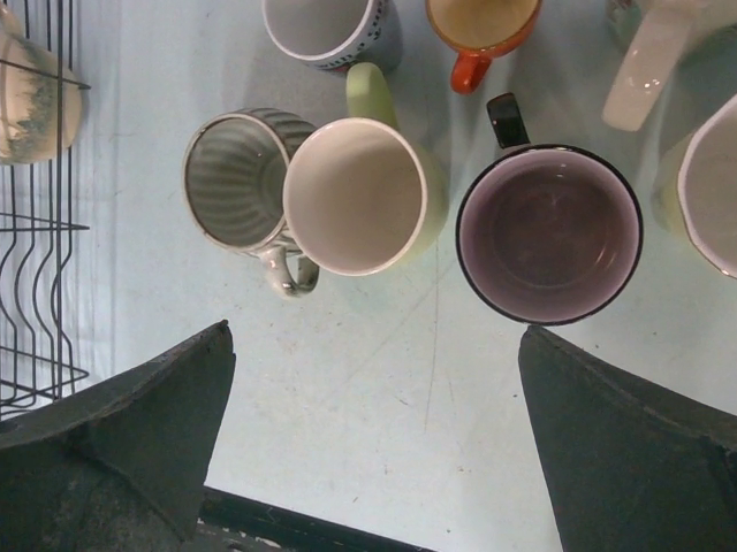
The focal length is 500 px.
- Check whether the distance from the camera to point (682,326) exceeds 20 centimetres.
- yes
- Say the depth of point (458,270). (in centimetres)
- It's 34.5 centimetres away.
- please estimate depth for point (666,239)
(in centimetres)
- Approximately 29.7 centimetres.
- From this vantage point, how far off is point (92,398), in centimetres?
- 9.1 centimetres, roughly.
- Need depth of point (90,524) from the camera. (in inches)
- The camera is 3.0 inches from point (90,524).
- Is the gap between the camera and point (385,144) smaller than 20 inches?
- yes
